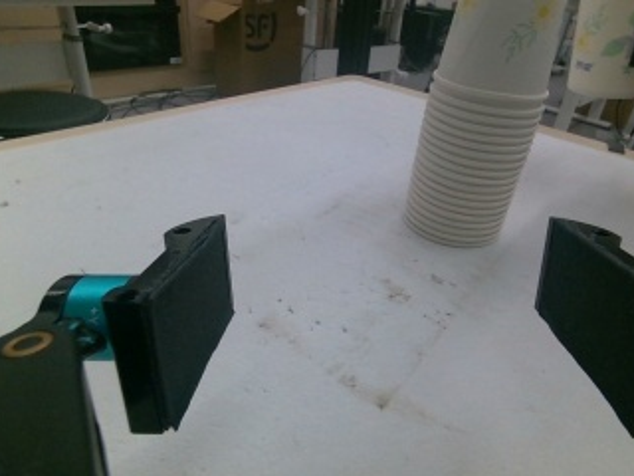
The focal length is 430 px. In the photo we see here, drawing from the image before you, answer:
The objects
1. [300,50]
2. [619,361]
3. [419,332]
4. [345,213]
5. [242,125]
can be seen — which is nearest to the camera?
[619,361]

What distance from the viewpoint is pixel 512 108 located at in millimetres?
238

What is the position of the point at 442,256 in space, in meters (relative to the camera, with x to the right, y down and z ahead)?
(0.083, 0.012, 0.279)

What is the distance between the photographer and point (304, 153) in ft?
1.34

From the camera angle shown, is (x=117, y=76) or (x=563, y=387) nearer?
(x=563, y=387)

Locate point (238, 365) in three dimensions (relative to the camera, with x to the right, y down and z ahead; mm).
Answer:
(-35, 57, 195)

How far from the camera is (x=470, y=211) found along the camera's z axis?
27.4cm

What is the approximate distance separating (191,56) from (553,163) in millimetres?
2683

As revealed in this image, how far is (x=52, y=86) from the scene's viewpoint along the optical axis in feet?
5.87

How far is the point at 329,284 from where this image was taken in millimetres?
246

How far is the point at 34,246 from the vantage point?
25.9cm

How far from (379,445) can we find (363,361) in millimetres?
42

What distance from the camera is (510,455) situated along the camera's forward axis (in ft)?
0.54

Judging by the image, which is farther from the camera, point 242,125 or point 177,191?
point 242,125

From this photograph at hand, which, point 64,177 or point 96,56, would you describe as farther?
point 96,56

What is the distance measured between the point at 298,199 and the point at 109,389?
0.19m

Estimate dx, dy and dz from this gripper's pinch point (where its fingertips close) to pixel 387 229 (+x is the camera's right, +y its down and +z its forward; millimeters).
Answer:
(33, -14, 190)

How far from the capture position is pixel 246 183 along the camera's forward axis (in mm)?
346

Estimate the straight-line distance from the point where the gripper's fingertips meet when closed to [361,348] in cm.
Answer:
10.5

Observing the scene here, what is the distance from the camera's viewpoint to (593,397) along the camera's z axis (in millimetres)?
190

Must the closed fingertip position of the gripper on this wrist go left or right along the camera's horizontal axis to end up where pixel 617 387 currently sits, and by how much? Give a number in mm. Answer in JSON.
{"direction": "right", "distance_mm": 37}

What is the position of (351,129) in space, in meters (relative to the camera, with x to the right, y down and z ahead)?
(0.039, -0.120, 0.477)

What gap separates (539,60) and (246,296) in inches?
8.14

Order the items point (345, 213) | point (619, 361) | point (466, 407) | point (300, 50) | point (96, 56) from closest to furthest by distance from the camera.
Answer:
point (619, 361) < point (466, 407) < point (345, 213) < point (96, 56) < point (300, 50)

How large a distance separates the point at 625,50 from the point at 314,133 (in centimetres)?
27.8

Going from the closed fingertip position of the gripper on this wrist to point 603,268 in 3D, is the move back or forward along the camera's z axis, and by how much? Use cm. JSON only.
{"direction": "back", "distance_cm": 3.4}

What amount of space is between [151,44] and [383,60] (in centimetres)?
135.2
